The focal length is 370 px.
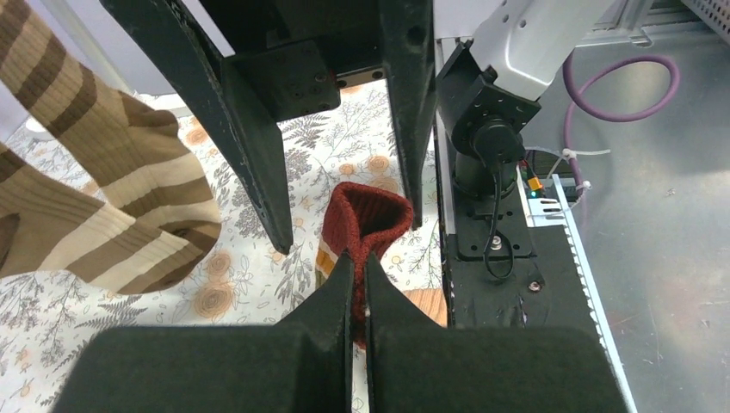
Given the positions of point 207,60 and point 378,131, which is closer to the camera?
point 207,60

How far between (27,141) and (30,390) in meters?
0.452

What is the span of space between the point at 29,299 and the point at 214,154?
0.267 metres

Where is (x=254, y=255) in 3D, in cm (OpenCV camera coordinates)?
(-12.4, 4.9, 40.9)

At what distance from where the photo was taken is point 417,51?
13.6 cm

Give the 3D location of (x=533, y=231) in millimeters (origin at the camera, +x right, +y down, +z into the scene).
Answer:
(169, 21, 373)

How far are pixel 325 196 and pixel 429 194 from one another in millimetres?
122

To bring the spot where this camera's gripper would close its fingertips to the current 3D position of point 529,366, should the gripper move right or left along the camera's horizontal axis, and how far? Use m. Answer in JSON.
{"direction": "right", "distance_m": 0.016}

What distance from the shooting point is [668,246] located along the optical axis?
348 millimetres

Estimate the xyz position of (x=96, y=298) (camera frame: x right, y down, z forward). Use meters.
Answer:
(-0.297, 0.097, 0.402)

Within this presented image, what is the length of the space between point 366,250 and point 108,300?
39.5cm

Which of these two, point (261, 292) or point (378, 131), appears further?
point (378, 131)

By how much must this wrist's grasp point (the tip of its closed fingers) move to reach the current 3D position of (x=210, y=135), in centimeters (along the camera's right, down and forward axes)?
(-6.3, -5.0, 0.3)

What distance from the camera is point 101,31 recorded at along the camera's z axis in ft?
2.012

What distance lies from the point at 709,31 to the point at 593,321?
0.505 metres

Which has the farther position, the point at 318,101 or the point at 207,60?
the point at 318,101

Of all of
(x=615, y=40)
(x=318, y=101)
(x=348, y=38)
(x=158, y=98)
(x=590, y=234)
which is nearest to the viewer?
(x=348, y=38)

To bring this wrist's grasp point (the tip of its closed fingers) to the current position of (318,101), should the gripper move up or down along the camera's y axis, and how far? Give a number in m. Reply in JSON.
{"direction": "up", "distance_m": 0.077}

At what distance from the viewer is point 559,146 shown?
0.439 meters

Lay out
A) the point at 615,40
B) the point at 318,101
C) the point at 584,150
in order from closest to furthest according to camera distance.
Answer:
1. the point at 318,101
2. the point at 584,150
3. the point at 615,40

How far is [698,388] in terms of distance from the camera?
27.8 cm

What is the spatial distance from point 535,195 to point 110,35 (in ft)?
2.335

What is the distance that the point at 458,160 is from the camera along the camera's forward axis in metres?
0.384

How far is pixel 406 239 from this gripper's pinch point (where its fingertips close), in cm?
24.9

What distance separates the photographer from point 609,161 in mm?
416

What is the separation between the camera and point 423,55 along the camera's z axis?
0.450ft

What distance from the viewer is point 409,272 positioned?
37.1 centimetres
